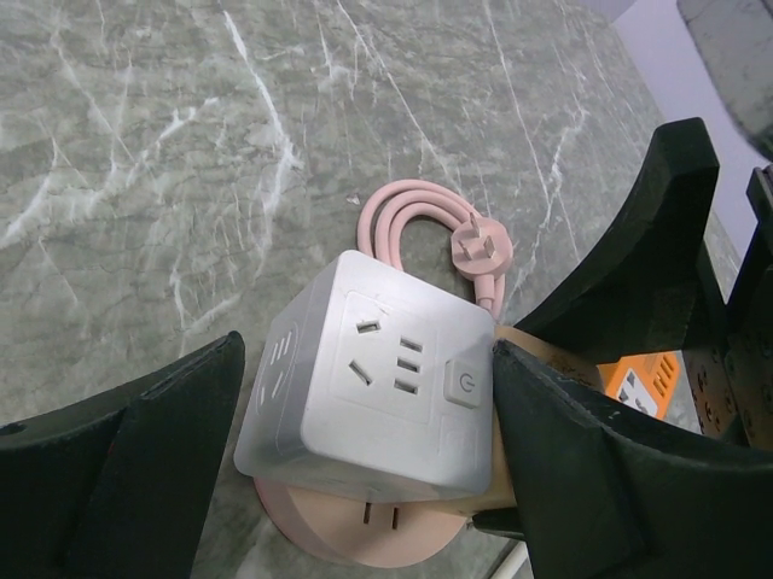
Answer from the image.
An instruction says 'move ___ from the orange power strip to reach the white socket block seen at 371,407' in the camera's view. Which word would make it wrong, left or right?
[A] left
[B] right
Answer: B
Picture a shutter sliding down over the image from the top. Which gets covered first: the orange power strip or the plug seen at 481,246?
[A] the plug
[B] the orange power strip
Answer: A
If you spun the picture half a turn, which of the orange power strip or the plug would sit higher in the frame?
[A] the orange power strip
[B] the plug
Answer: A
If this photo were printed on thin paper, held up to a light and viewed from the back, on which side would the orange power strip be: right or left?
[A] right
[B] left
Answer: B
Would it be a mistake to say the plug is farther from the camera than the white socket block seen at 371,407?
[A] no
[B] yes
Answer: A
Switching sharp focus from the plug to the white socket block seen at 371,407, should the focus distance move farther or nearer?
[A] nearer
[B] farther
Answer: A
